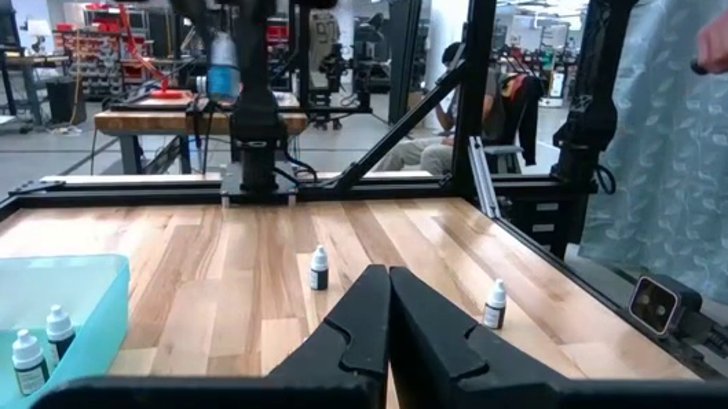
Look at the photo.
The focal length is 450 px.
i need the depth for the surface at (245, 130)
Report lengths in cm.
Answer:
About 69.3 cm.
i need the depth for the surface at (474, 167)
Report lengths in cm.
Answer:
About 79.7 cm.
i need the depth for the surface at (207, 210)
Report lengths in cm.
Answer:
About 71.2 cm.
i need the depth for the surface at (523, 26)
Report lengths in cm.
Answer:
About 408.9 cm.
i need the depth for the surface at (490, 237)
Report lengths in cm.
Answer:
About 64.9 cm.
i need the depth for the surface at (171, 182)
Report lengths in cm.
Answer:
About 78.4 cm.
